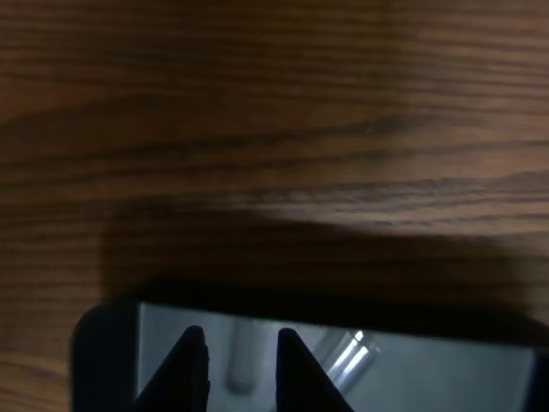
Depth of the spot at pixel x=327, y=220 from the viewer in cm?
17.6 cm.
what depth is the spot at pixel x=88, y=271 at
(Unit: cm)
18.1 cm.
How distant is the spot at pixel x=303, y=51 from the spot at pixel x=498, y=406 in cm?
16.5 cm.
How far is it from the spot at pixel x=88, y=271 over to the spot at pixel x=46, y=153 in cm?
5.4 cm.
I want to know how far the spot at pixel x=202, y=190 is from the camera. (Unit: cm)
17.3 cm.
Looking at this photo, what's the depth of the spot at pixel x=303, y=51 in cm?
16.3 cm.
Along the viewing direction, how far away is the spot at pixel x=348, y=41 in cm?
16.3 cm.
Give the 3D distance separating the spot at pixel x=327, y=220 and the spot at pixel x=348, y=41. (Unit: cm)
7.0 cm.
